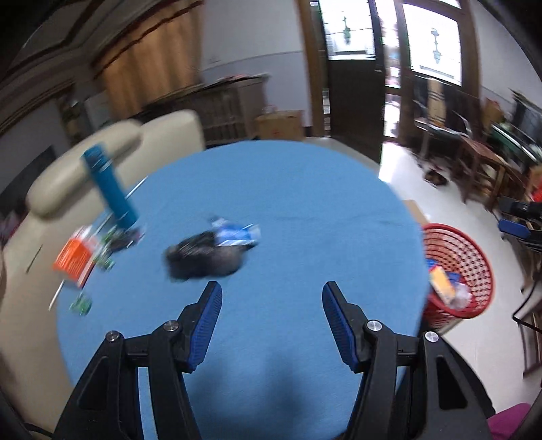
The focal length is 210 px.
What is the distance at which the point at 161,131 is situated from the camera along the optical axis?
74.4cm

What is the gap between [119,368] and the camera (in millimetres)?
46

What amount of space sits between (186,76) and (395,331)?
328.1cm

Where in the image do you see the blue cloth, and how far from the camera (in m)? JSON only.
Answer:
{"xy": [305, 210], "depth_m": 0.391}

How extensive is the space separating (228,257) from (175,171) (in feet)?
1.67

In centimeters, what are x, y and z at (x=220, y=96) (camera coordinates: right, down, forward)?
(-50.5, -137.6, 172.5)

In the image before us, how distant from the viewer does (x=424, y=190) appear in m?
1.38

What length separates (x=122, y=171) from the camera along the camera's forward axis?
607 mm

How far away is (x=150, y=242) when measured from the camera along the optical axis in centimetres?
38.9

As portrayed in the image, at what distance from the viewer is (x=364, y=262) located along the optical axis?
285 millimetres

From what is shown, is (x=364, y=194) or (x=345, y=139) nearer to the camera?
(x=364, y=194)

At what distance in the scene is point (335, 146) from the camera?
2.12m

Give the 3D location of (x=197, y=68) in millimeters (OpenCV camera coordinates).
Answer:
(-975, -2207, 2022)

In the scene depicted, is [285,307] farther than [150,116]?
No

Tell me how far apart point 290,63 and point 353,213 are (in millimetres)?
2399

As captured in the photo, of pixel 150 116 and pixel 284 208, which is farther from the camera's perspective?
pixel 150 116

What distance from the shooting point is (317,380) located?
0.585 ft

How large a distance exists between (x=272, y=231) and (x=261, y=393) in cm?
25.6
